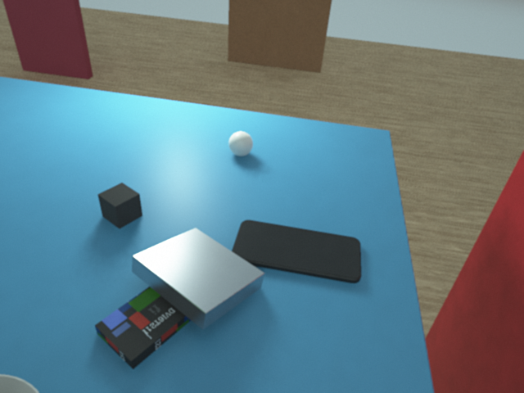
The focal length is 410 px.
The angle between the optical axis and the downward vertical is 53 degrees.
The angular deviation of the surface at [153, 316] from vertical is 90 degrees.
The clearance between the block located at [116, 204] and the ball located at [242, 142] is 18.8 centimeters.
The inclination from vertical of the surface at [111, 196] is 89 degrees.
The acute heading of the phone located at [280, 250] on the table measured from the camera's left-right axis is 10 degrees.
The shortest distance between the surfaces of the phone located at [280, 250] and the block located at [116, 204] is 13.0 centimeters.
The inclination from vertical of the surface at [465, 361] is 0 degrees.
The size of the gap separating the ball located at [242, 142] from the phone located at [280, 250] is 15.6 centimeters.
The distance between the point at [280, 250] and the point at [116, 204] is 20.6 centimeters.
